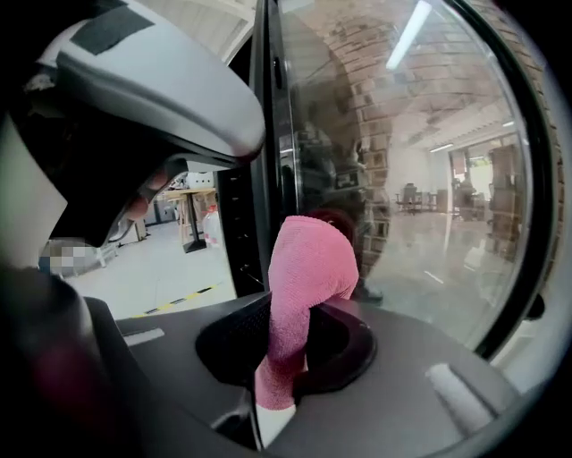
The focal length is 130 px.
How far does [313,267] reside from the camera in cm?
8.4

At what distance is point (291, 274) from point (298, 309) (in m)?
0.023

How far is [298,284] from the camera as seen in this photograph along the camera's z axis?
8.1 centimetres

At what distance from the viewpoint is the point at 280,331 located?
7.6cm

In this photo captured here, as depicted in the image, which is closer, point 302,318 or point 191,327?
point 191,327

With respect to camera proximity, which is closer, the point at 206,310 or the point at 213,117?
the point at 213,117

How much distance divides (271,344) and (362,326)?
0.217 feet

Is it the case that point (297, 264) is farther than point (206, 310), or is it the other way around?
point (297, 264)

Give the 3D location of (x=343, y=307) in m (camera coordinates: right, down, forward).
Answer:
(0.034, 0.048, 0.071)

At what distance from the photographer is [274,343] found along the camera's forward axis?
0.252 ft

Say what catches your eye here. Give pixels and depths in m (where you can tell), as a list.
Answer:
- glass door (430,180)
- pink cloth (307,268): 0.084 m

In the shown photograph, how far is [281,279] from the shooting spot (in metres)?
0.086

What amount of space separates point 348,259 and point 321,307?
0.134 feet

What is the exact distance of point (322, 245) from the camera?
0.300ft

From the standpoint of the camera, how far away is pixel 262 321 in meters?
0.079

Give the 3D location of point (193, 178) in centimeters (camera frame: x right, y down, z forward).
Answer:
(-109.1, -57.0, 133.4)

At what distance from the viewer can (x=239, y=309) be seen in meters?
0.067

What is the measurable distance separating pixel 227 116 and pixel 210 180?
5.747ft
